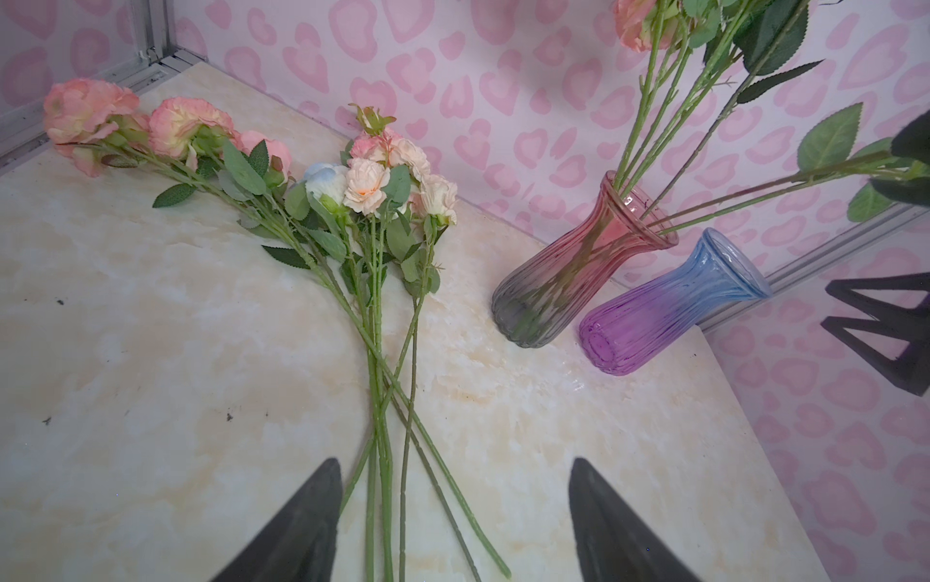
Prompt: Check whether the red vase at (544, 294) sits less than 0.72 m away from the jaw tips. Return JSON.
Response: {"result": true}

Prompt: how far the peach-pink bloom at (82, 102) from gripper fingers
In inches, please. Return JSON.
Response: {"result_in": 15.8}

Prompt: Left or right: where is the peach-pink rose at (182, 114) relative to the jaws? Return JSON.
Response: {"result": "left"}

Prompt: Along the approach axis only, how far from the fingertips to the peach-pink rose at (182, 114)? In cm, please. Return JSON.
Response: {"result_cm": 29.5}

